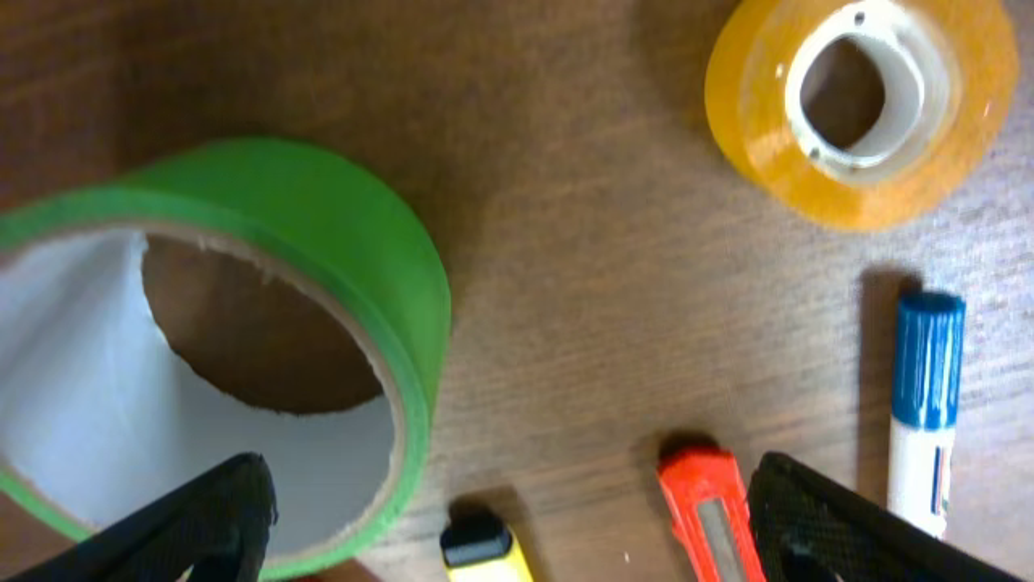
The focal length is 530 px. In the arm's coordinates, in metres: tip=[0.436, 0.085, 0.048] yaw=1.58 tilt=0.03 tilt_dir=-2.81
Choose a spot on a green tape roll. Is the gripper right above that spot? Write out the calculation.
Green tape roll: pixel (264, 196)
Going straight down, the gripper lands at: (517, 329)
Offset right in the image: about -0.045 m
Offset up in the image: about 0.047 m
Image right, in the arm's axes = (cos(yaw), sin(yaw)) = (cos(1.58), sin(1.58)) = (-0.009, 1.000)
Image up, in the arm's axes = (-sin(yaw), cos(yaw)) = (-1.000, -0.009)
Move = offset right * image right + offset up * image up = -0.045 * (-0.009, 1.000) + 0.047 * (-1.000, -0.009) = (-0.047, -0.045) m
Goal = tip + move = (0.436, 0.085) + (-0.047, -0.045) = (0.389, 0.040) m
Distance to move = sqrt((-0.047)^2 + (-0.045)^2) = 0.065 m
Lined up (within 0.02 m)? 0.065 >= 0.02, so no
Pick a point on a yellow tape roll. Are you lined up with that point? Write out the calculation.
Yellow tape roll: pixel (939, 42)
Going straight down, the gripper lands at: (517, 329)
Offset right in the image: about 0.081 m
Offset up in the image: about 0.074 m
Image right, in the arm's axes = (cos(yaw), sin(yaw)) = (cos(1.58), sin(1.58)) = (-0.009, 1.000)
Image up, in the arm's axes = (-sin(yaw), cos(yaw)) = (-1.000, -0.009)
Move = offset right * image right + offset up * image up = 0.081 * (-0.009, 1.000) + 0.074 * (-1.000, -0.009) = (-0.075, 0.080) m
Goal = tip + move = (0.436, 0.085) + (-0.075, 0.080) = (0.361, 0.165) m
Distance to move = sqrt((-0.075)^2 + 0.080^2) = 0.110 m
Lined up (within 0.02 m)? 0.110 >= 0.02, so no
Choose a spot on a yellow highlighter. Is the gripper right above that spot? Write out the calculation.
Yellow highlighter: pixel (482, 555)
Going straight down, the gripper lands at: (517, 329)
Offset right in the image: about -0.011 m
Offset up in the image: about -0.077 m
Image right, in the arm's axes = (cos(yaw), sin(yaw)) = (cos(1.58), sin(1.58)) = (-0.009, 1.000)
Image up, in the arm's axes = (-sin(yaw), cos(yaw)) = (-1.000, -0.009)
Move = offset right * image right + offset up * image up = -0.011 * (-0.009, 1.000) + (-0.077) * (-1.000, -0.009) = (0.077, -0.010) m
Goal = tip + move = (0.436, 0.085) + (0.077, -0.010) = (0.513, 0.075) m
Distance to move = sqrt(0.077^2 + (-0.010)^2) = 0.078 m
Lined up (within 0.02 m)? 0.078 >= 0.02, so no
